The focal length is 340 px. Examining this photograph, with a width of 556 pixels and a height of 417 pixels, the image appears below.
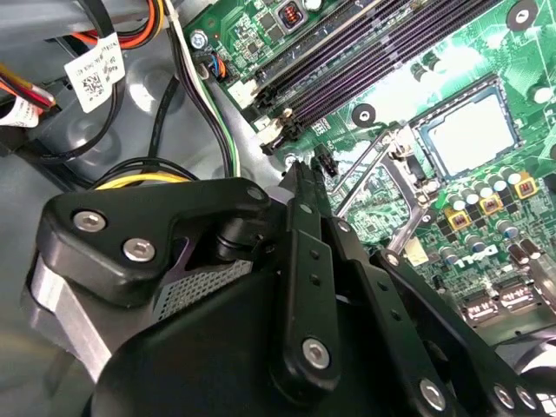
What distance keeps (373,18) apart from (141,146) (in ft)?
0.448

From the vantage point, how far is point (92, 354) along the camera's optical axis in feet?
0.218

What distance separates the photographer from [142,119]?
18.7 cm

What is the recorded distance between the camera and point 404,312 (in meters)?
0.088

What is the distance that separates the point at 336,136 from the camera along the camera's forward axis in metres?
0.178

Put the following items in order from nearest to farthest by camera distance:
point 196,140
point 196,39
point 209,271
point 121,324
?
point 121,324 → point 209,271 → point 196,39 → point 196,140

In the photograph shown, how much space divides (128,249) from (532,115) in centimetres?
19.1

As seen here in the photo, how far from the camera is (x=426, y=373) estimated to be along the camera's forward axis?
0.071 meters

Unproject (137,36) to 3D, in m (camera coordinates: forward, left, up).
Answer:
(0.130, 0.053, 0.065)

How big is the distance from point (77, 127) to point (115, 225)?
0.148 meters

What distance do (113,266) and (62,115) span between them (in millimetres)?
161

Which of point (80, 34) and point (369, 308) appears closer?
point (369, 308)

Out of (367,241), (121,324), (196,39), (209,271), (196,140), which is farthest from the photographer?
(367,241)

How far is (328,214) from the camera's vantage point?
5.27 inches

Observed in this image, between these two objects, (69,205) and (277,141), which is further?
(277,141)

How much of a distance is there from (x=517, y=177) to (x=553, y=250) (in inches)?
2.84

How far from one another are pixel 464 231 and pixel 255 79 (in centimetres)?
15.3

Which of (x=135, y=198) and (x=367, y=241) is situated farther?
(x=367, y=241)

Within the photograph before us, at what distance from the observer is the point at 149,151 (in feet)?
0.634

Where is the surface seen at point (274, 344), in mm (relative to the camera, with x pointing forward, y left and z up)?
(66, 0, -27)

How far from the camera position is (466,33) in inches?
5.87

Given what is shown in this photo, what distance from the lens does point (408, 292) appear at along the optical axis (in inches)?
4.27

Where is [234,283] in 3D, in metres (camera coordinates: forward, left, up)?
(0.082, 0.010, -0.018)
